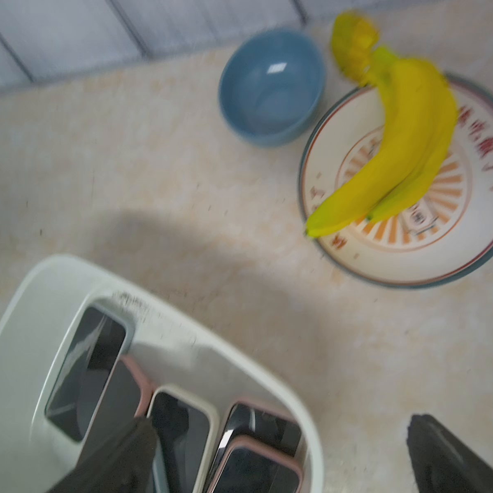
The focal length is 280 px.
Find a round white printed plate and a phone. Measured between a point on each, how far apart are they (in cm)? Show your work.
Round white printed plate: at (429, 245), depth ~ 26.0 cm
Phone: at (256, 470), depth ~ 24.9 cm
Gap across the image ~ 24.8 cm
Depth gap = 26.0 - 24.9 = 1.1 cm
Distance = sqrt(gap across the image**2 + depth gap**2) = sqrt(24.8**2 + 1.1**2) = 24.8 cm
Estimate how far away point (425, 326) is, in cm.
25.6
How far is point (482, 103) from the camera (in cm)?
25.9
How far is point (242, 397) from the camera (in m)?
0.282
